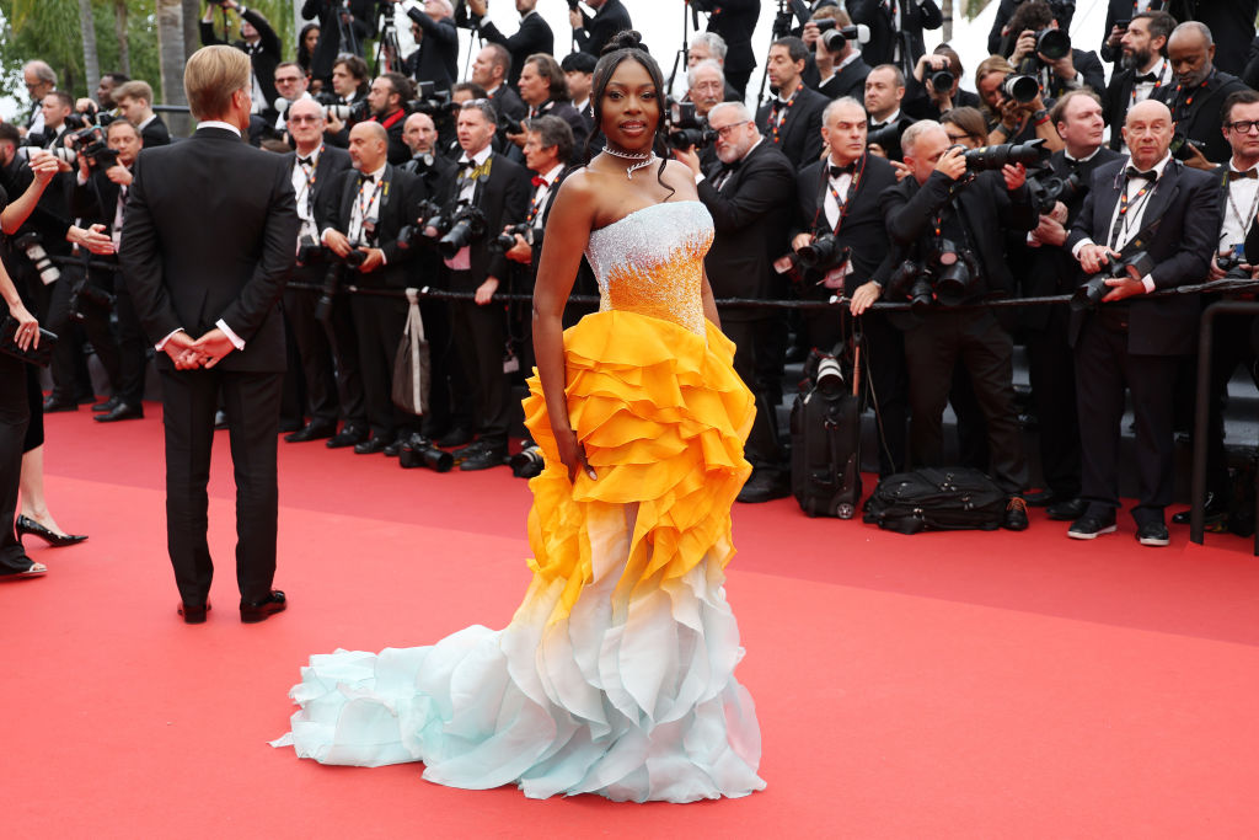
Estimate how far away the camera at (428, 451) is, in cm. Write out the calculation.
Edges: (397, 454), (454, 460)
Actual size ~ 32.3 cm
Size in pixels = sqrt((454 - 397)**2 + (460 - 454)**2) = 57 px
Focal length ~ 1270 px
Depth = focal length * actual size / size in pixels = 1270 * 32.3 / 57 = 719.7 cm
